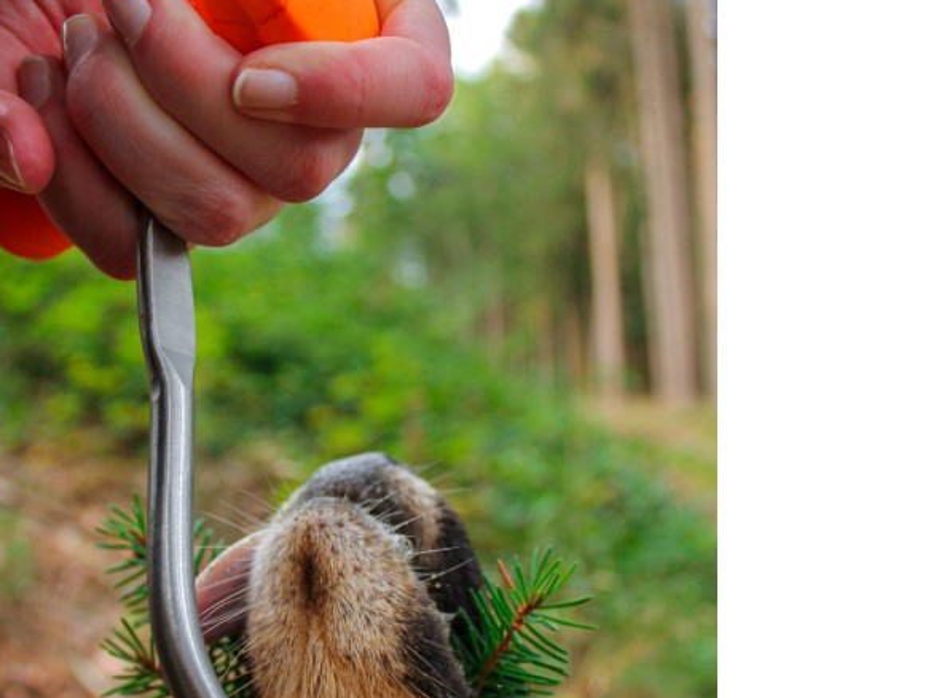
Question: Say which is more distant from the camera: the hook shaft or the spruce branch seen at column 482, row 639.
1. the hook shaft
2. the spruce branch
Answer: 2

